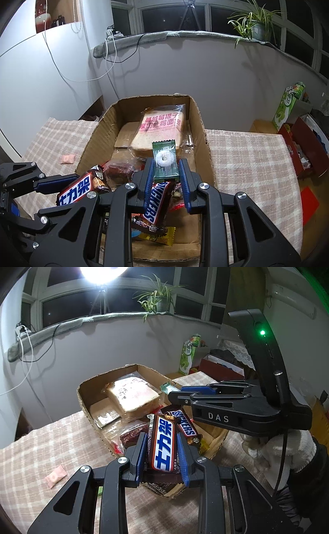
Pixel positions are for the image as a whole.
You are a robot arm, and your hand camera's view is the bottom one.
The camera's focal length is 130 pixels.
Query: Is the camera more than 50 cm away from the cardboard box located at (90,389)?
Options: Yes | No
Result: No
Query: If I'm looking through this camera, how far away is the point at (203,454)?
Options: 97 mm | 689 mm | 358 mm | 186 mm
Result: 186 mm
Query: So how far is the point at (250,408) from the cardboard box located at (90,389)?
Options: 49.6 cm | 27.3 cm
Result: 27.3 cm
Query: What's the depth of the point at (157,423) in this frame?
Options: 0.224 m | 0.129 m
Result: 0.129 m
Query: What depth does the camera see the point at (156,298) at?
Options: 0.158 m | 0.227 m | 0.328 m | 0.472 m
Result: 0.472 m
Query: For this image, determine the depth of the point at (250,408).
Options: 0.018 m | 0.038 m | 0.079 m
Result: 0.079 m
